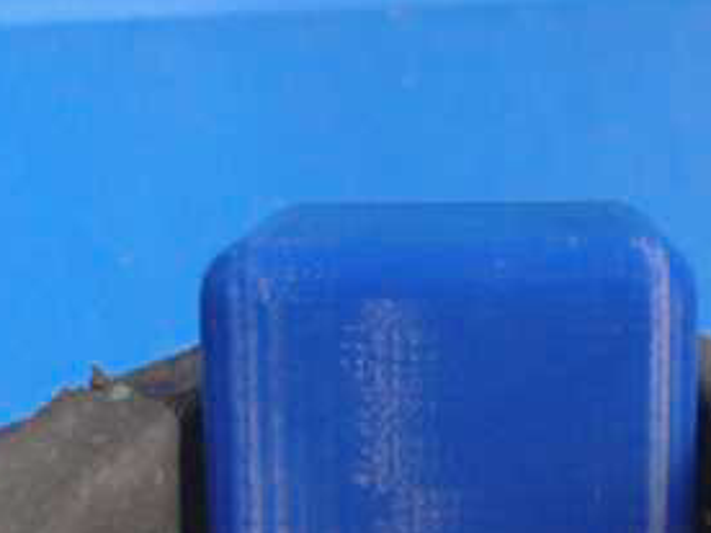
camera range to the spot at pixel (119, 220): 34.9 cm.
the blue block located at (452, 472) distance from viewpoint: 12.4 cm.
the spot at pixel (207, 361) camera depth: 12.6 cm.
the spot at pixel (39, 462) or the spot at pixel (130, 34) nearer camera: The spot at pixel (39, 462).
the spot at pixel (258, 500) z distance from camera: 12.6 cm.
